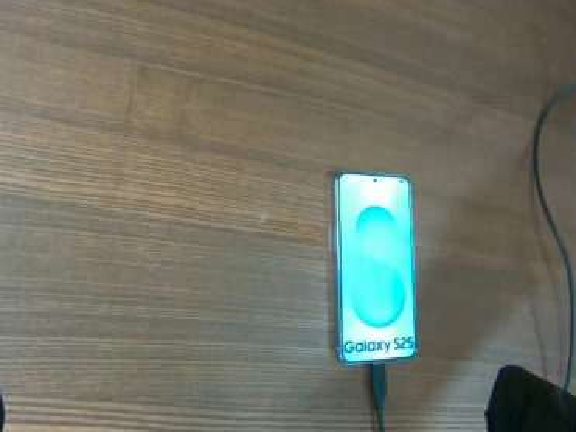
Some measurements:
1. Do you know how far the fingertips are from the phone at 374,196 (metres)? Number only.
0.322
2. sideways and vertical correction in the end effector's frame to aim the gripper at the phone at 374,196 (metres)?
right: 0.099, down: 0.090
